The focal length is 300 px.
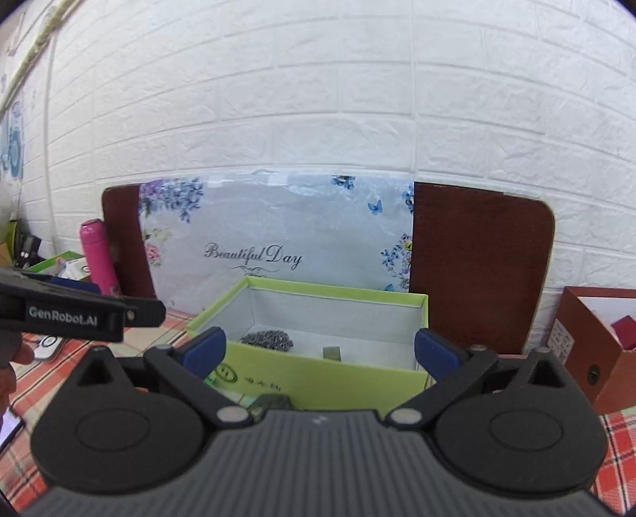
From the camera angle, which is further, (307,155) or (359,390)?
(307,155)

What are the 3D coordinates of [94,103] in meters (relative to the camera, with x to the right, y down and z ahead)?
(-0.530, -0.364, 0.471)

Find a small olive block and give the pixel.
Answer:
(332, 352)

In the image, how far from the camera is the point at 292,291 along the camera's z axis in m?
0.439

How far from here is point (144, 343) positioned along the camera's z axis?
0.421 meters

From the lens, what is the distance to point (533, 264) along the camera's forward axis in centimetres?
33.3

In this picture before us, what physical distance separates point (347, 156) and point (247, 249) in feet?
0.663

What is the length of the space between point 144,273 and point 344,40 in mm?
558

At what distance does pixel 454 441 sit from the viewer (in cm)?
4.5

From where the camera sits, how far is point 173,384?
0.065 metres

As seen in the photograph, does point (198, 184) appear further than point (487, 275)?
Yes

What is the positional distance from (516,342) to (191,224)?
558 millimetres

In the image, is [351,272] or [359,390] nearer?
[359,390]

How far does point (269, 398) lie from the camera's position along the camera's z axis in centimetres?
30.7

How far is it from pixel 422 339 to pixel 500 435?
73 mm

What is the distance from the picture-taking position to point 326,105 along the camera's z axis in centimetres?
36.7

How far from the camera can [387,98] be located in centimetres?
34.2

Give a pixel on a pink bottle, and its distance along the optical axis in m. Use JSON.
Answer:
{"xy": [99, 259], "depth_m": 0.501}

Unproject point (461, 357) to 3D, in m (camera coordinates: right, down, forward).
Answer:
(0.048, 0.033, 0.087)

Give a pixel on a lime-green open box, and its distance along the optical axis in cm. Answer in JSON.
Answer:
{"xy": [318, 374], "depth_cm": 27.9}

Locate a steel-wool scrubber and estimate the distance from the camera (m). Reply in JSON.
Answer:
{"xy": [267, 339], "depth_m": 0.404}

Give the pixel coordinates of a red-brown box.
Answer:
(596, 342)
